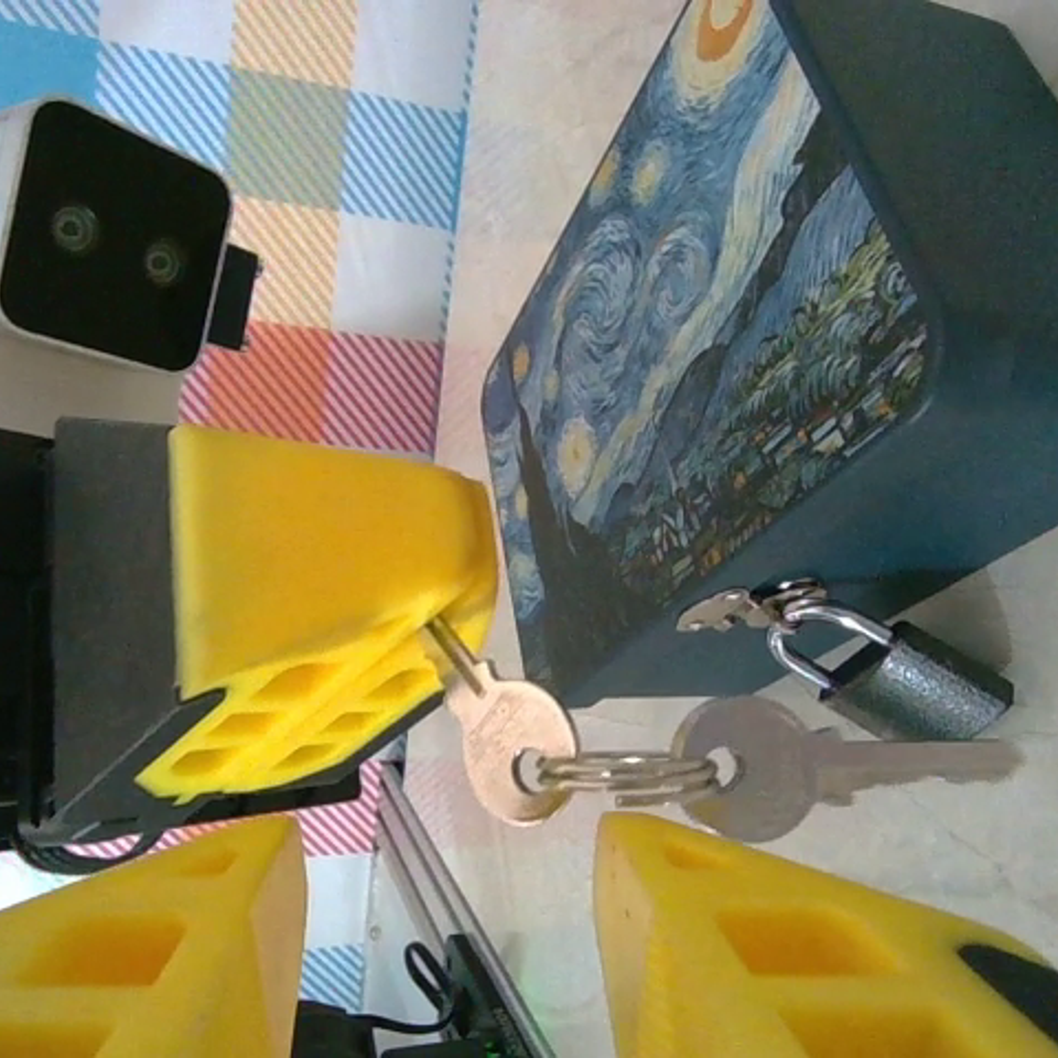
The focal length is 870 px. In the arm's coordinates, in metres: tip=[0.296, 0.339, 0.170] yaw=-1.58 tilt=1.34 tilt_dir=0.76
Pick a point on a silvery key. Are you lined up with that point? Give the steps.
Silvery key: at (510, 752)
Where the gripper would land if lowered vertically: (542, 855)
Error right in the image ~ -0.002 m
Error up in the image ~ 0.012 m
Image right, in the arm's axes = (cos(yaw), sin(yaw)) = (cos(-1.58), sin(-1.58)) = (-0.009, -1.000)
Image up, in the arm's axes = (-sin(yaw), cos(yaw)) = (1.000, -0.009)
Move = error right * image right + error up * image up = -0.002 * (-0.009, -1.000) + 0.012 * (1.000, -0.009) = (0.012, 0.002) m
Goal = tip + move = (0.296, 0.339) + (0.012, 0.002) = (0.308, 0.341) m
Distance to move = sqrt(0.012**2 + 0.002**2) = 0.012 m
Lined up (within 0.02 m)? 0.012 < 0.02, so yes
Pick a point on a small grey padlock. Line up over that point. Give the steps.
Small grey padlock: at (918, 686)
Where the gripper would land if lowered vertically: (542, 855)
Error right in the image ~ -0.061 m, ignoring height (the point only appears right of the landing spot because of the viewpoint)
Error up in the image ~ 0.031 m
Image right, in the arm's axes = (cos(yaw), sin(yaw)) = (cos(-1.58), sin(-1.58)) = (-0.009, -1.000)
Image up, in the arm's axes = (-sin(yaw), cos(yaw)) = (1.000, -0.009)
Move = error right * image right + error up * image up = -0.061 * (-0.009, -1.000) + 0.031 * (1.000, -0.009) = (0.032, 0.061) m
Goal = tip + move = (0.296, 0.339) + (0.032, 0.061) = (0.328, 0.400) m
Distance to move = sqrt(0.032**2 + 0.061**2) = 0.069 m
Lined up already (within 0.02 m)? 0.069 >= 0.02, so no
